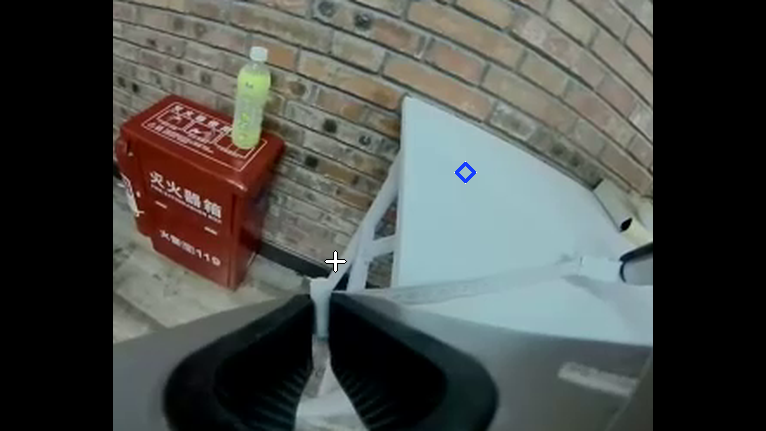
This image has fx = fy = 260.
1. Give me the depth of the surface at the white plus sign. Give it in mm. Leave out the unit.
898
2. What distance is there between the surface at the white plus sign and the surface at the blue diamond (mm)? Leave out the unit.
638
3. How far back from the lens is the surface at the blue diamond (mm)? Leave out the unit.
364
